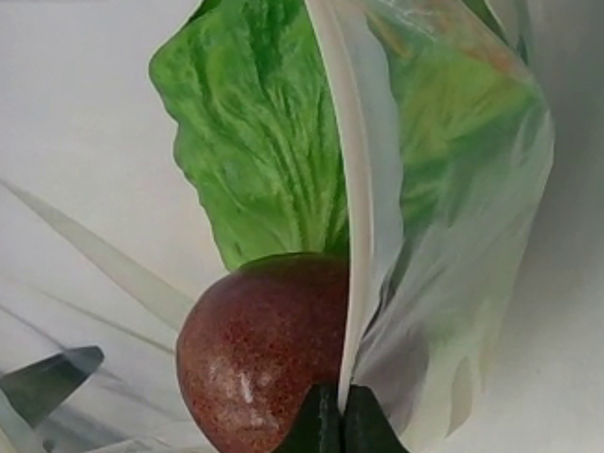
[request] What depth would a depth sensor at the camera report for pixel (562, 401)? Roughly is fine.
[reply] ~303 mm
[request] What distance is pixel (463, 86) from the camera at? Roughly is fine.
[reply] ~174 mm
[request] Measure how much further back pixel (532, 62) is relative to pixel (255, 58). Roughly is fine.
[reply] ~122 mm
[request] So how far is pixel (303, 264) from pixel (562, 401)? Roughly is fine.
[reply] ~186 mm
[request] What distance separates pixel (303, 264) from the camera? Roughly is fine.
[reply] ~170 mm
[request] Identify the one closer to the camera: pixel (315, 340) or pixel (67, 138).
[reply] pixel (315, 340)
[request] distance from pixel (67, 138) to pixel (463, 86)? Roughly is fine.
[reply] ~471 mm
[request] dist pixel (532, 62) to pixel (255, 58)? Roughly is fine.
[reply] ~168 mm
